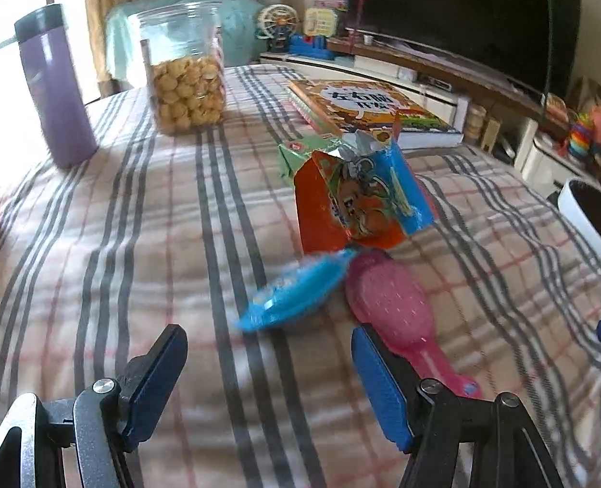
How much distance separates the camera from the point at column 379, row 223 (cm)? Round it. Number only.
15
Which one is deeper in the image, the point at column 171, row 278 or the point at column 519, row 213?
point at column 519, row 213
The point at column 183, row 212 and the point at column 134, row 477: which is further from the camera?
point at column 183, row 212
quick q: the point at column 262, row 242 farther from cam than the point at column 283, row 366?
Yes
